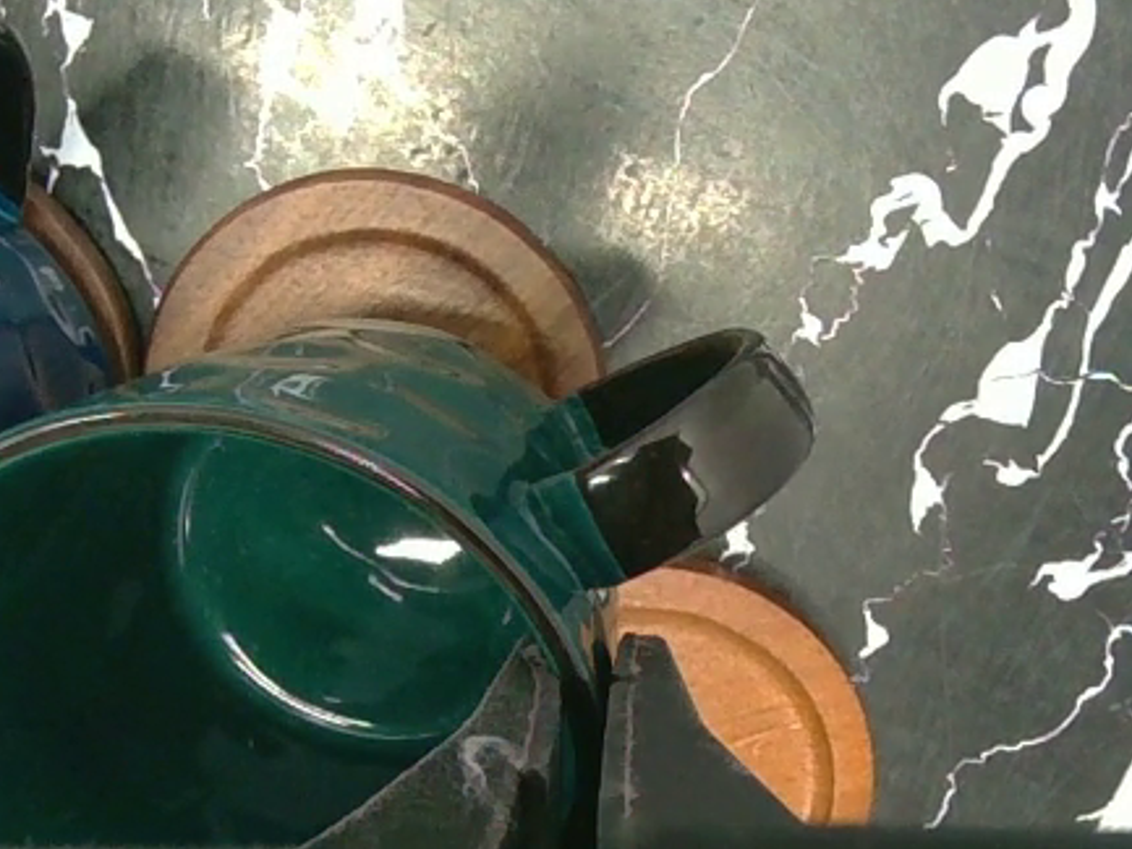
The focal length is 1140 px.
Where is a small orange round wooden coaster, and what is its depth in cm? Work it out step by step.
Position in the image: (362, 241)
Edge pixels: (182, 264), (578, 290)
Size in the image = √((578 − 182)² + (290 − 264)²) = 397 px
Actual size ≈ 7.5 cm
Distance = focal length × actual size / size in the image = 1140 × 7.5 / 397 = 21.5 cm
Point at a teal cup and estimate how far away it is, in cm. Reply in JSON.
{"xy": [199, 599], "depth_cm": 16.6}
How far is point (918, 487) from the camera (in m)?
0.246
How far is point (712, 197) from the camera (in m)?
0.223
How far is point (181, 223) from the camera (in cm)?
21.5
